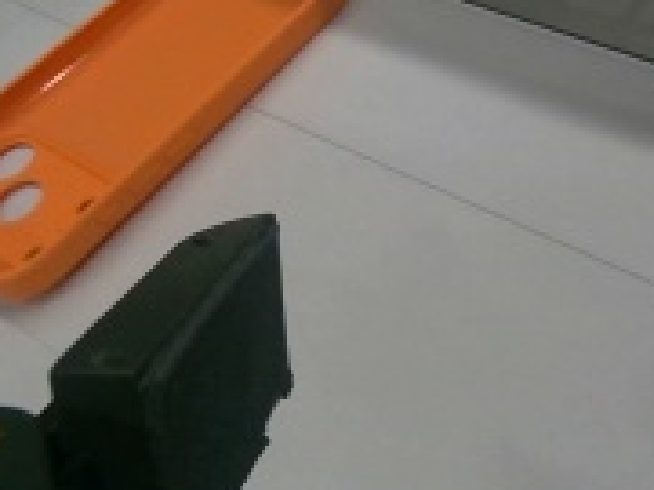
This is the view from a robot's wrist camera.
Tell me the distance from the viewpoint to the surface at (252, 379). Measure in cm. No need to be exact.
9 centimetres
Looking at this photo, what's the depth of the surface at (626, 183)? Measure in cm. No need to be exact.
20 centimetres
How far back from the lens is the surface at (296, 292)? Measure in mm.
216 millimetres
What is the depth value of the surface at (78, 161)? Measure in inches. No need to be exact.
11 inches
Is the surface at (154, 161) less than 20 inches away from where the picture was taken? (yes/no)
Yes
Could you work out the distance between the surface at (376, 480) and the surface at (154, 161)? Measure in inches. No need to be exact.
5 inches
